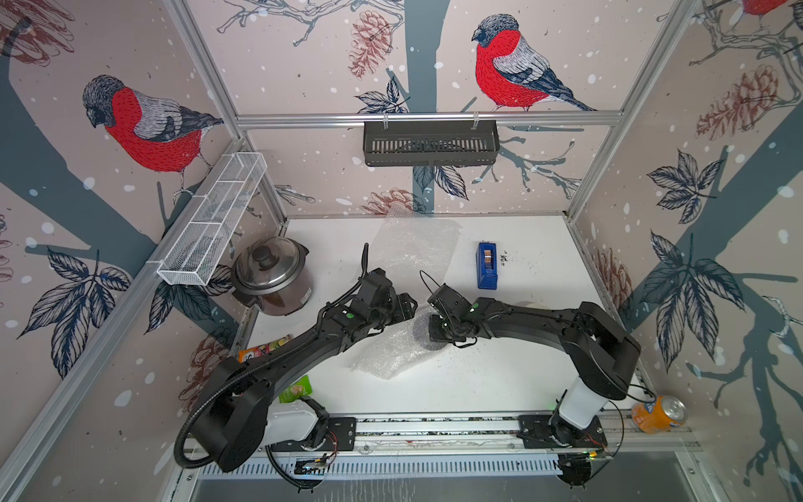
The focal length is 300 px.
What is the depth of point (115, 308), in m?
0.573
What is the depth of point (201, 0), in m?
0.741
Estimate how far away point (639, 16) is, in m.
0.764
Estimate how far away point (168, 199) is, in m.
0.724
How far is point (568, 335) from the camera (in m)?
0.477
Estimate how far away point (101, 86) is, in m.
0.573
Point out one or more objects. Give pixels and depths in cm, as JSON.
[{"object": "blue tape dispenser", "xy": [486, 256], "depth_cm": 101.9}, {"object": "aluminium mounting rail", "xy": [397, 434], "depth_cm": 76.1}, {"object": "small circuit board", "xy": [315, 466], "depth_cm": 71.8}, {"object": "steel rice cooker", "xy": [271, 275], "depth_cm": 87.0}, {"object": "black hanging wire basket", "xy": [400, 145], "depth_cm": 108.3}]
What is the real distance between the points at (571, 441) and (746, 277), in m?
0.480
